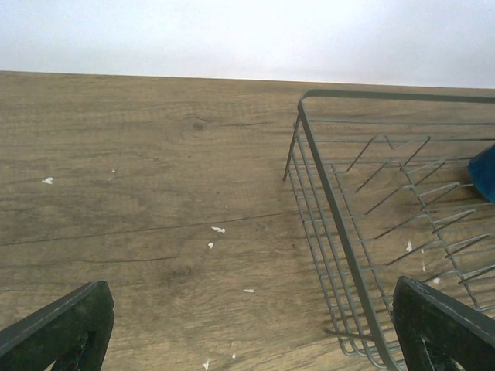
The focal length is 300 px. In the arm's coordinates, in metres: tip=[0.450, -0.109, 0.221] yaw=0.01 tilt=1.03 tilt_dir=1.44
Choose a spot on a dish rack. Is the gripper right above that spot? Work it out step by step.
Dish rack: pixel (390, 205)
Spot straight below the gripper: (201, 353)
Offset right in the image ≈ 0.231 m
Offset up in the image ≈ 0.172 m
Image right, in the arm's axes = (cos(yaw), sin(yaw)) = (cos(0.01), sin(0.01)) = (1.000, 0.010)
Image up, in the arm's axes = (-sin(yaw), cos(yaw)) = (-0.010, 1.000)
Move = offset right · image right + offset up · image up = 0.231 · (1.000, 0.010) + 0.172 · (-0.010, 1.000) = (0.229, 0.174) m
New position = tip + move = (0.450, -0.109) + (0.229, 0.174) = (0.679, 0.065) m
Distance to move = √(0.229² + 0.174²) = 0.288 m
Lined up (within 0.02 m)? 0.288 ≥ 0.02, so no
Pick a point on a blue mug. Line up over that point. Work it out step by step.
Blue mug: pixel (482, 164)
Spot straight below the gripper: (201, 353)
Offset right in the image ≈ 0.350 m
Offset up in the image ≈ 0.220 m
Image right, in the arm's axes = (cos(yaw), sin(yaw)) = (cos(0.01), sin(0.01)) = (1.000, 0.010)
Image up, in the arm's axes = (-sin(yaw), cos(yaw)) = (-0.010, 1.000)
Move = offset right · image right + offset up · image up = 0.350 · (1.000, 0.010) + 0.220 · (-0.010, 1.000) = (0.348, 0.224) m
New position = tip + move = (0.450, -0.109) + (0.348, 0.224) = (0.798, 0.115) m
Distance to move = √(0.348² + 0.224²) = 0.414 m
Lined up before moving (within 0.02 m)? 0.414 ≥ 0.02, so no
